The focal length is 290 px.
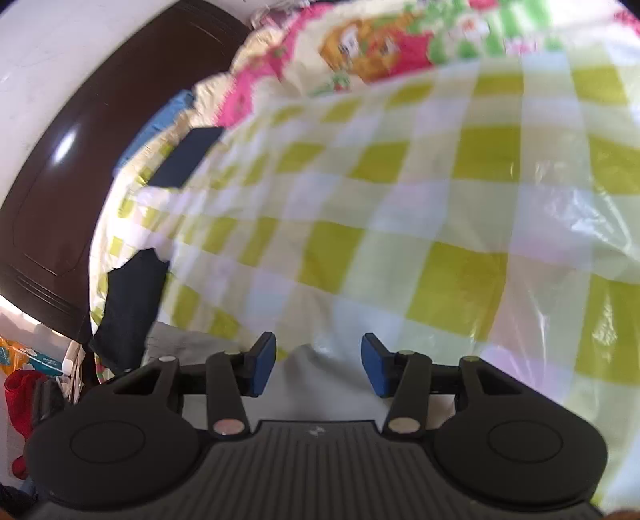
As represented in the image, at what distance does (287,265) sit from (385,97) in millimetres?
230

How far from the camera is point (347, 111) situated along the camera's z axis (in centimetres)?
33.3

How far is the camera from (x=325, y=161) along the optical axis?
0.290 m

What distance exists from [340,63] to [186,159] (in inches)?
18.71

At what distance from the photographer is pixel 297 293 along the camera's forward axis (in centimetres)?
22.1

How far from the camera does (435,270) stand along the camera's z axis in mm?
163

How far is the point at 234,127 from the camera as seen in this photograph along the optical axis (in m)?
0.619

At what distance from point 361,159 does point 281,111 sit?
254 millimetres

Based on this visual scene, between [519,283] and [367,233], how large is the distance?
0.366ft

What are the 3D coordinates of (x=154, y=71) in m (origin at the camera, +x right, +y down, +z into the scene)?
(-0.632, -0.776, 0.851)

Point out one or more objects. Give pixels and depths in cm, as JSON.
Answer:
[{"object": "grey pants", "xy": [316, 392], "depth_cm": 16.6}]

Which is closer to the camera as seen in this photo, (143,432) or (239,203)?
(143,432)

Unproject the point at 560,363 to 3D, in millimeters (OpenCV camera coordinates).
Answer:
(113, 44, 96)

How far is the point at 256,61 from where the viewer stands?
779 mm

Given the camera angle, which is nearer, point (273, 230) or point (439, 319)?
point (439, 319)

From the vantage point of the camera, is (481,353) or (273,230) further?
(273,230)

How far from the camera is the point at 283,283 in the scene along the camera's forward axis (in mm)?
236

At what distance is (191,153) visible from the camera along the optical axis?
2.338ft
